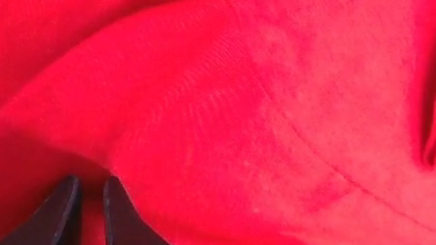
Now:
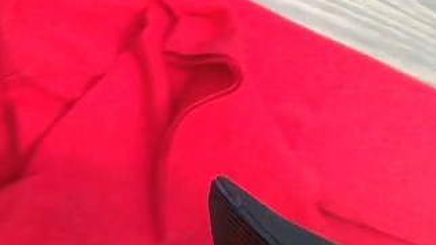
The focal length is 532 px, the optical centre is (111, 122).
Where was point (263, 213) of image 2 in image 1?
on the gripper
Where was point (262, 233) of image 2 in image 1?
on the gripper
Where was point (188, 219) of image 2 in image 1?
out of view
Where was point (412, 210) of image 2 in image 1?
out of view
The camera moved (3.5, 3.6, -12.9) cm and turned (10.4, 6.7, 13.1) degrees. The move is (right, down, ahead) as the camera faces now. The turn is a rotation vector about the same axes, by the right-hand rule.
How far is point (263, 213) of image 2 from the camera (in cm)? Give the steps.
Same point in image 1: it moves with the camera, so can't triangulate
Estimated depth ≈ 11.2 cm
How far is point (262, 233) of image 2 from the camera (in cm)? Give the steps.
Same point in image 1: it moves with the camera, so can't triangulate
Estimated depth ≈ 10.0 cm
